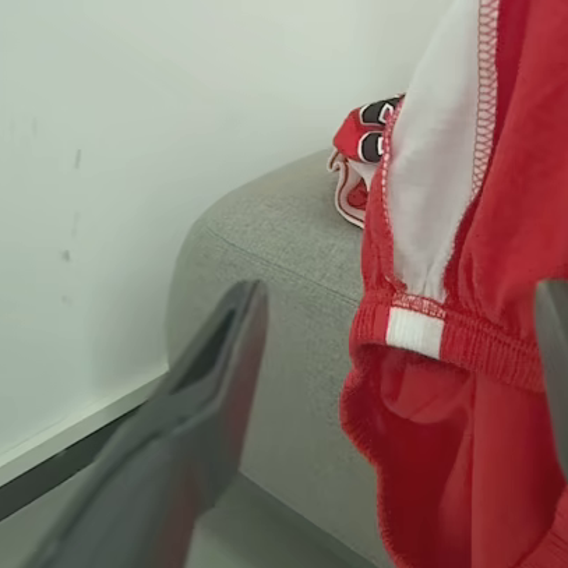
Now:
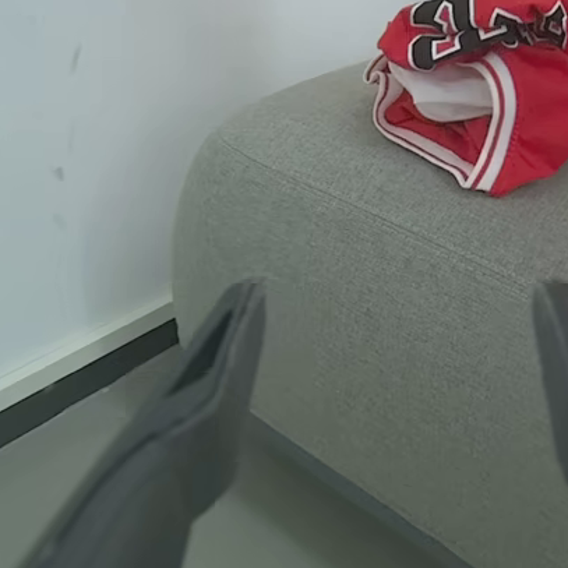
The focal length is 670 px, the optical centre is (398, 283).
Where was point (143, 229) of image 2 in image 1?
[142, 304]
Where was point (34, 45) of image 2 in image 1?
[39, 150]
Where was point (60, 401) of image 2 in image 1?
[69, 464]
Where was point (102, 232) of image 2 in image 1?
[105, 308]
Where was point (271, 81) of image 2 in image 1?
[257, 163]
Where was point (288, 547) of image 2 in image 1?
out of view
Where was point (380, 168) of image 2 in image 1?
[340, 249]
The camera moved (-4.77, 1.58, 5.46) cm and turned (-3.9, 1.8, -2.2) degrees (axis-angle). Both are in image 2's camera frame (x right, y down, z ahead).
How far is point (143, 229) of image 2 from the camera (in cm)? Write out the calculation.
Same point in image 1: (142, 304)
Lens distortion: small
Without the rotation = (142, 304) rotated by (3.9, -1.8, 2.2) degrees = (118, 248)
Disparity in x = 118 - 143 = -25 px
Pixels from centre = 118 - 398 = -280 px
Depth = (focal length * move right - pixels from centre * move ahead) / disparity = (670 * (-4.77) - (-280) * 5.46) / (-25) = (-3195.9 - (-1528.8)) / (-25) = -1667.1 / (-25) = 66.7 cm
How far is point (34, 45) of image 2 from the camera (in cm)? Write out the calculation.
Same point in image 1: (39, 150)
Lens distortion: too large to triangulate
Depth: about 50.6 cm
